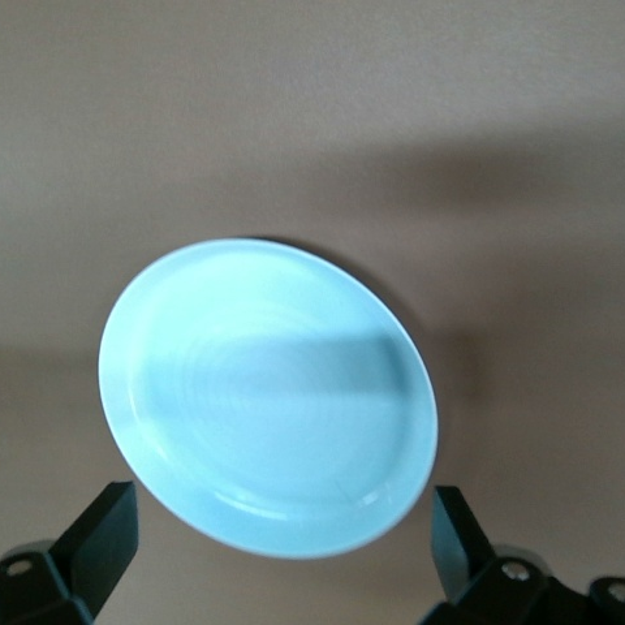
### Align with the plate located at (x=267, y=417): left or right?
left

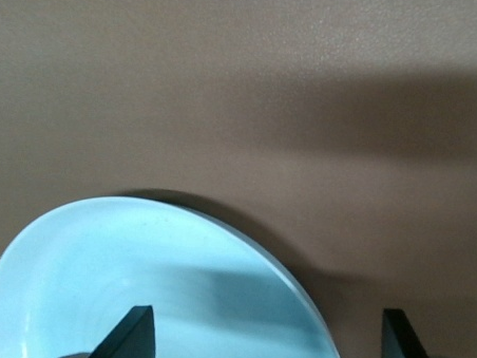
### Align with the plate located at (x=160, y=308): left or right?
left

